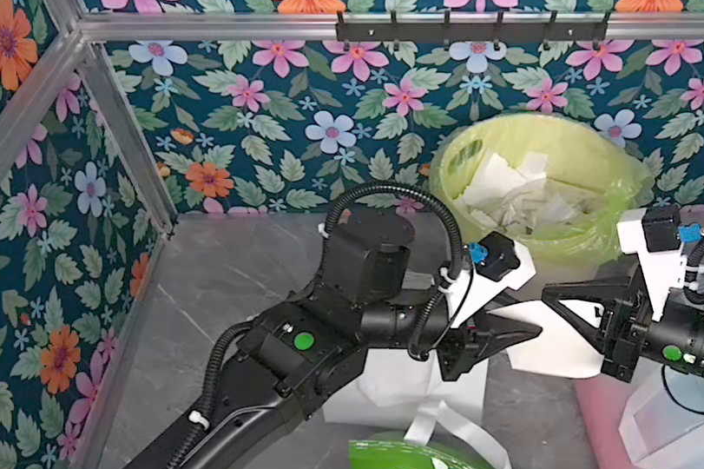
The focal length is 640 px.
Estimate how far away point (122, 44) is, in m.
0.986
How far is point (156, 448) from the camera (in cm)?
44.8
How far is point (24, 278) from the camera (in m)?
0.878
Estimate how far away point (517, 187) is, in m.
1.008
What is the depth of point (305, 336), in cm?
50.2
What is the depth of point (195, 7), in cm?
94.2
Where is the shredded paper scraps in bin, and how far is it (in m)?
(525, 199), 1.023 m
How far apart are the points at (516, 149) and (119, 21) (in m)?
0.626
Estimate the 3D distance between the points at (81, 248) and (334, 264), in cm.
69.6
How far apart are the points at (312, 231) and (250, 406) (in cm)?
78.2
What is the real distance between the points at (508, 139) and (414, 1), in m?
0.244
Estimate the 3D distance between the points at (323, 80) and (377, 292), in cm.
62.3
